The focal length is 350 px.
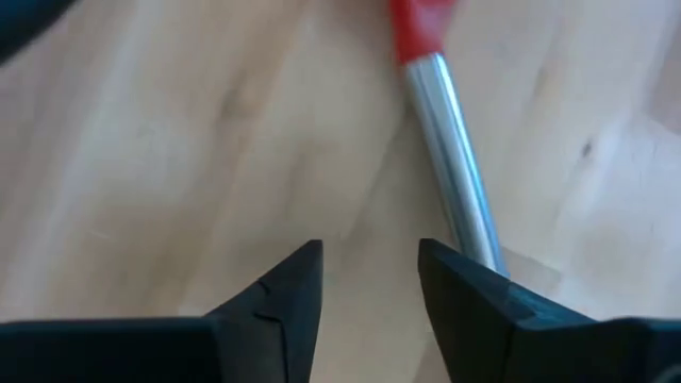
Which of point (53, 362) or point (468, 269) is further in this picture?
point (468, 269)

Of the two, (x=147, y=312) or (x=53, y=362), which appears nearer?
(x=53, y=362)

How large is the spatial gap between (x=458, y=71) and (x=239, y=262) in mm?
102

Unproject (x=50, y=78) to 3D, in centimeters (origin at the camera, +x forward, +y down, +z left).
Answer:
(9.8, -3.4, 8.4)

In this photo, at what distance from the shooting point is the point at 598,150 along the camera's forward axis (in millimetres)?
142

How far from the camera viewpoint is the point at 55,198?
0.333 ft

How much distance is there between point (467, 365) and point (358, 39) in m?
0.101

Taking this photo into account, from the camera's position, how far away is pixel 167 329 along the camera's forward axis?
0.115 feet

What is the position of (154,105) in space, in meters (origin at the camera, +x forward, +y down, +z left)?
(0.105, -0.027, 0.058)

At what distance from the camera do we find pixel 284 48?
111 millimetres

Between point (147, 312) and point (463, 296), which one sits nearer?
point (463, 296)

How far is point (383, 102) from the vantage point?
12.0cm

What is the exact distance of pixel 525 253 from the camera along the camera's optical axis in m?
0.139

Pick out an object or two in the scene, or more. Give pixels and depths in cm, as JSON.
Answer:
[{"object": "steel shaft", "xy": [455, 192], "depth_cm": 11.7}]

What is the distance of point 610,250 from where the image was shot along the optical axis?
0.148m

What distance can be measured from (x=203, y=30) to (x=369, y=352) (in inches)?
4.88

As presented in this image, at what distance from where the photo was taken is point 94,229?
0.104 metres

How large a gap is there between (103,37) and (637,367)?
0.137 meters
